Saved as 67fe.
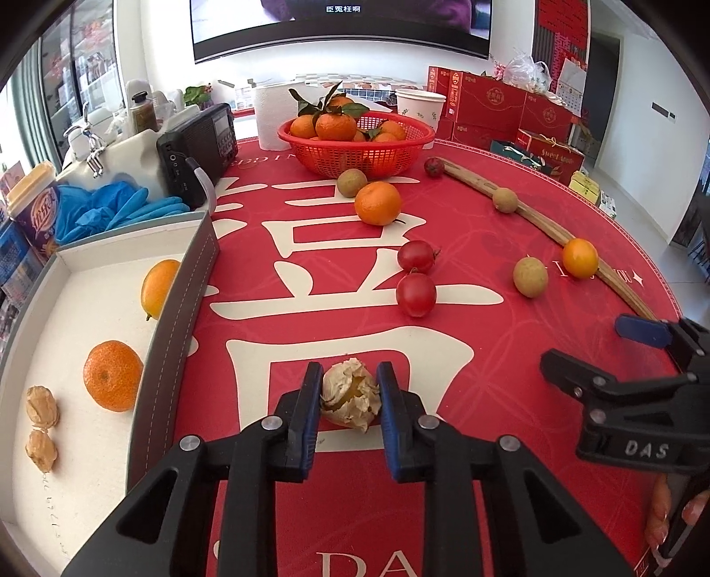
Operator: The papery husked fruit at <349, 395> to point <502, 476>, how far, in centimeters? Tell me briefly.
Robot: roughly 6.1 cm
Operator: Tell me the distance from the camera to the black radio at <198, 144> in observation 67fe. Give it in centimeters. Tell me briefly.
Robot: Close to 20.8 cm.
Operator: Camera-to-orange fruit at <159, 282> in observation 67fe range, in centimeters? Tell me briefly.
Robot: 12.7 cm.
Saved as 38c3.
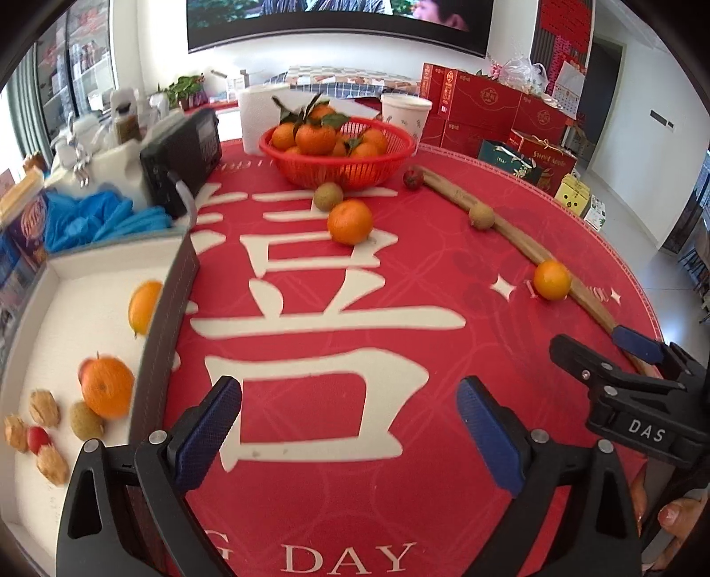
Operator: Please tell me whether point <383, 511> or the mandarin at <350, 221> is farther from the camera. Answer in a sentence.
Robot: The mandarin at <350, 221> is further away.
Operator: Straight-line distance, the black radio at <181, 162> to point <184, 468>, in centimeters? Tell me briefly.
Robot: About 27.6 cm, straight-line.
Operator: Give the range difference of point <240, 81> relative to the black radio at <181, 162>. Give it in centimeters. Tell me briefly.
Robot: Just about 88.9 cm.
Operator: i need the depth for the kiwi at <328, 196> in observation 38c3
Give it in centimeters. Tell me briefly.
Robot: Estimated at 23.0 cm.
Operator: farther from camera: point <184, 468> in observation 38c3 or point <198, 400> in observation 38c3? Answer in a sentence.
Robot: I think point <198, 400> in observation 38c3.
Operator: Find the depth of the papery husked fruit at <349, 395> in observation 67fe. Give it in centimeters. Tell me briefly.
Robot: Close to 9.7 cm.
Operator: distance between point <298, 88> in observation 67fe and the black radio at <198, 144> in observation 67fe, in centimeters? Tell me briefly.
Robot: Estimated: 16.5 cm.
